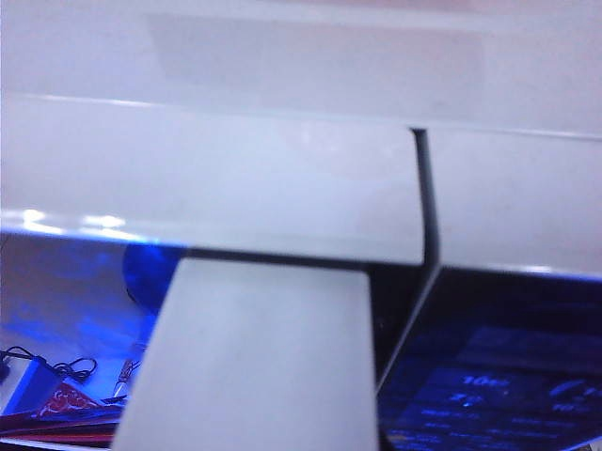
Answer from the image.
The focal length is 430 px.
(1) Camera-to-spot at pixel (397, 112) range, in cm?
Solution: About 7.9 cm
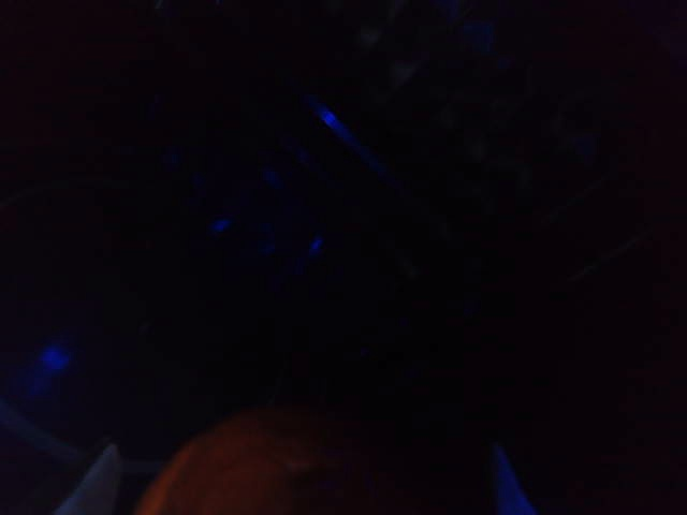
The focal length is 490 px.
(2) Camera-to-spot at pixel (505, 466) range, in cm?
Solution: About 8.7 cm
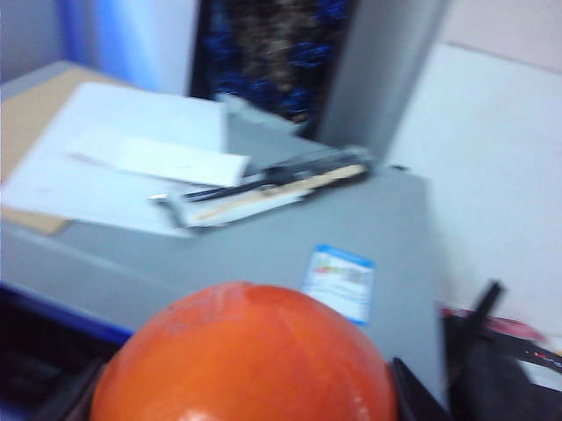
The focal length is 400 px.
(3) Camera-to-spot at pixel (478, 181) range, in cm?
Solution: About 54.8 cm
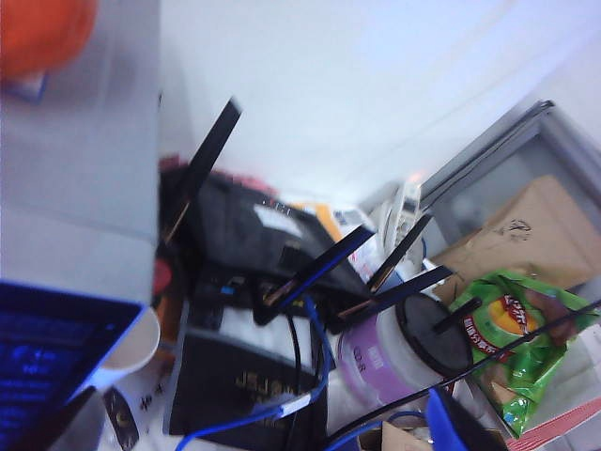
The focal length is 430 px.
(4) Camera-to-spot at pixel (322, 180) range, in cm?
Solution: About 75.4 cm
